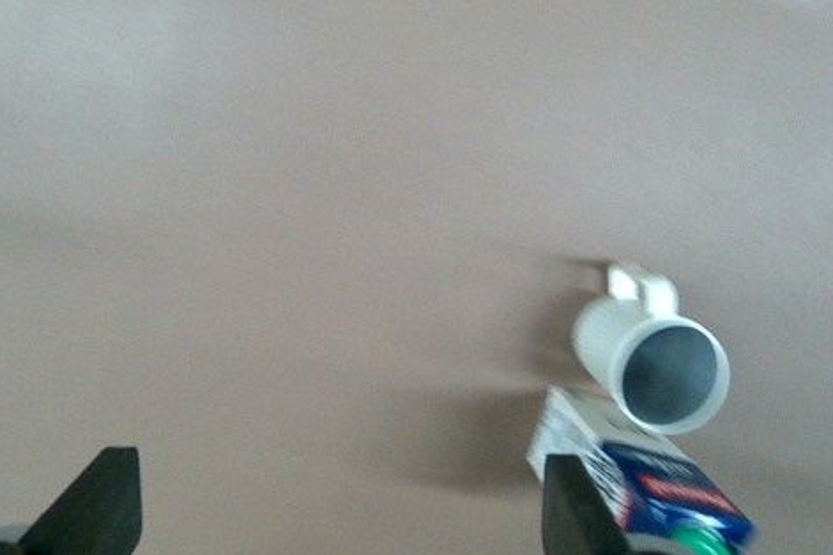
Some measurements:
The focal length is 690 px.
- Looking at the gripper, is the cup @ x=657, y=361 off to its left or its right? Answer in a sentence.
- The cup @ x=657, y=361 lies to the gripper's right.
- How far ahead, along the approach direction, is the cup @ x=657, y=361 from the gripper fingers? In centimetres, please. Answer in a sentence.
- The cup @ x=657, y=361 lies ahead of the gripper tips, along the gripper axis, by 37.5 cm.
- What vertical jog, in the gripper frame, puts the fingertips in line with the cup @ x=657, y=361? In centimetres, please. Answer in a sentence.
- The up/down move of the end effector in its own frame that lines it up with the cup @ x=657, y=361 is 7.4 cm down.
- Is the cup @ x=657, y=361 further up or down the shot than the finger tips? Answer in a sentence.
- In the shot, the cup @ x=657, y=361 appears further up.
